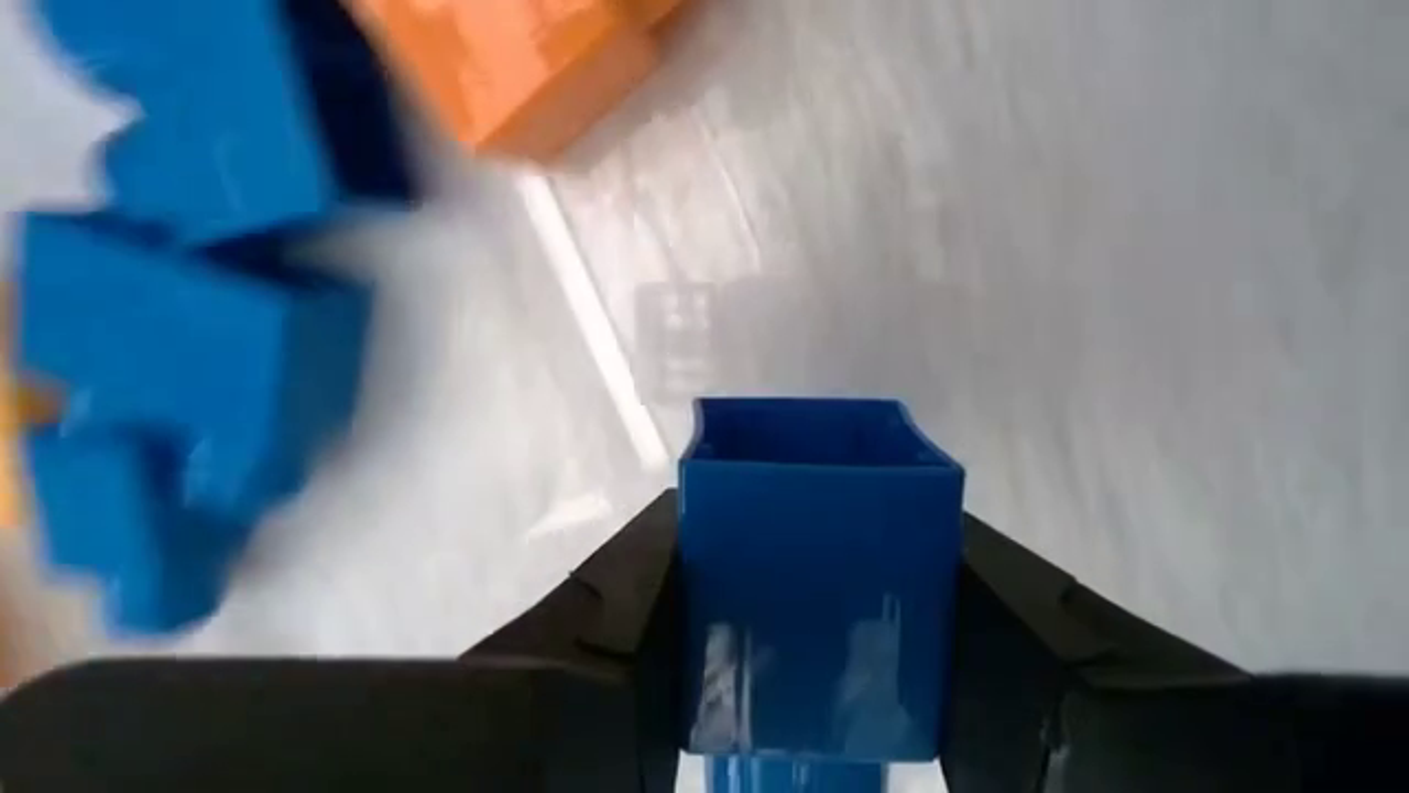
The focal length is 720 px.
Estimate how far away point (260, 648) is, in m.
0.21
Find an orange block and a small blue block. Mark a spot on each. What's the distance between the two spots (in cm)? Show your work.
Orange block: pixel (516, 67), depth: about 12.6 cm
Small blue block: pixel (119, 536), depth: about 16.6 cm
Difference in the image plane: about 13.9 cm
Depth difference = 16.6 - 12.6 = 4.0 cm
Straight-line distance = sqrt(difference in the image plane^2 + depth difference^2) = sqrt(13.9^2 + 4.0^2) = 14.5 cm
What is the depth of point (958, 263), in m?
0.15
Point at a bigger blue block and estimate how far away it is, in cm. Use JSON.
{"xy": [199, 353], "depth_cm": 15.1}
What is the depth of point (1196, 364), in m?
0.15
